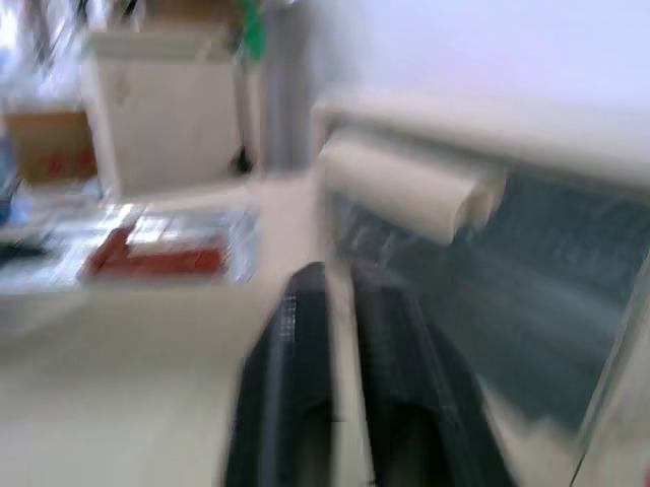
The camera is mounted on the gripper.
### Tell me the distance from the viewpoint to the spot at (144, 40). Measure in millimetres.
Approximately 869mm.

### Say which is more distant from the camera: the spot at (157, 37) or the spot at (593, 440).
It's the spot at (157, 37).

### Which is farther from the spot the photo was taken from, the spot at (96, 135) or the spot at (419, 357)?
The spot at (96, 135) is the more distant one.

### Is it the spot at (79, 35) or the spot at (620, 365) that's farther from the camera?
I think the spot at (79, 35).

### Estimate, in the real 3D scene, the distance from the spot at (593, 440) to the spot at (620, 365). Measure in millimetres.
It comes to 47mm.

### Report the point-to-point distance between the spot at (79, 35) and the spot at (419, 357). Measure in millimetres.
Somewhere around 1013mm.

### How far apart are the spot at (144, 40) and the spot at (157, 37) in real space, point to point? Measure in millimetres.
Roughly 30mm in a straight line.

